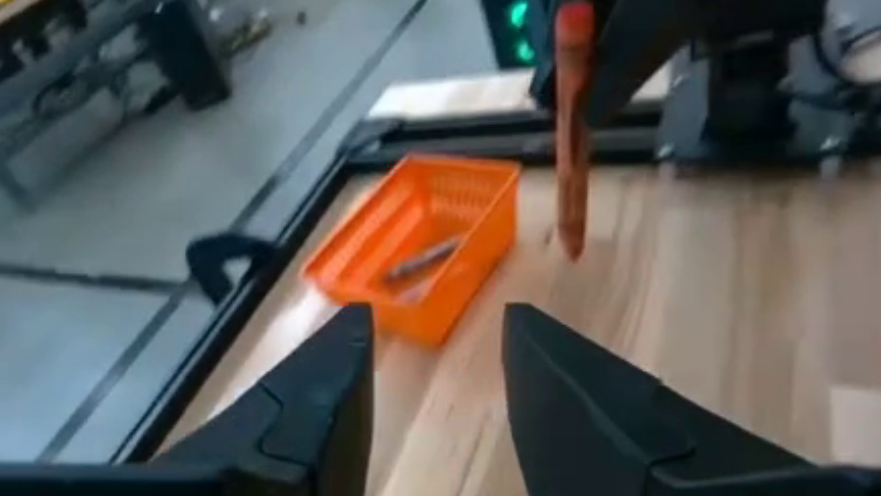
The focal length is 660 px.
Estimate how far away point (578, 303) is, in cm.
44.8
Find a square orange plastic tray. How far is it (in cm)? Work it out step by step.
Position in the image: (415, 248)
Opposite edges: (369, 192), (489, 281)
Size in the image = sqrt((489 - 369)^2 + (281 - 192)^2) = 149 px
True size: about 12.2 cm
Distance from the camera = focal length * true size / size in the image = 660 * 12.2 / 149 = 54.0 cm
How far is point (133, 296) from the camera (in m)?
2.398
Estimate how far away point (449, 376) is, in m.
0.437
